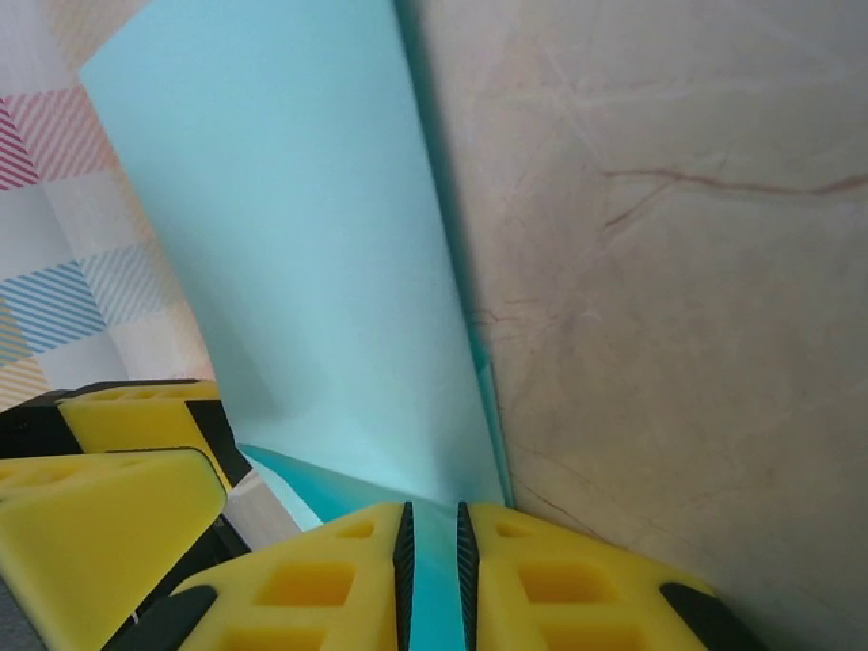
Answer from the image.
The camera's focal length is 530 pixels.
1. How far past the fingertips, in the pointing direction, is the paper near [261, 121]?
2 centimeters or so.
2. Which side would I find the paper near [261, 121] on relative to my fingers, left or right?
That's left.
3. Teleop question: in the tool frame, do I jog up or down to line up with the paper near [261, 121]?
You'd move up.
